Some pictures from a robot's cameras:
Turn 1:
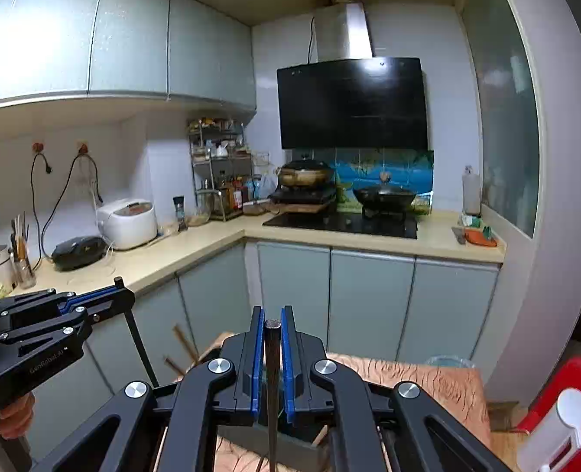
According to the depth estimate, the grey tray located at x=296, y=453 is 26.9cm from the camera.
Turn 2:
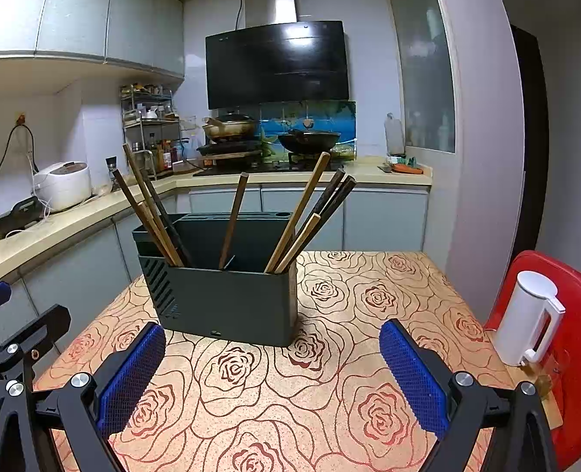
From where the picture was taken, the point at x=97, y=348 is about 30.4cm away.
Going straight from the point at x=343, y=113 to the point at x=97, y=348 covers 161.8cm.
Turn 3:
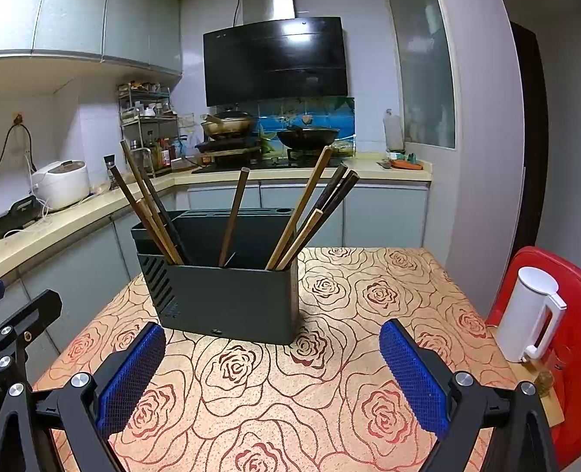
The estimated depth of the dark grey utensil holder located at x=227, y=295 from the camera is 31.1cm.
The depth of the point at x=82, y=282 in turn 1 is 72.2cm.
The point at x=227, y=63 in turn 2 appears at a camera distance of 134.1cm.
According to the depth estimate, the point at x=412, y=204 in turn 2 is 107.5cm from the camera.
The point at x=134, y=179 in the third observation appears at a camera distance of 123.6cm.
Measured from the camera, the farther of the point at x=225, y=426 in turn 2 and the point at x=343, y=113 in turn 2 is the point at x=343, y=113 in turn 2.
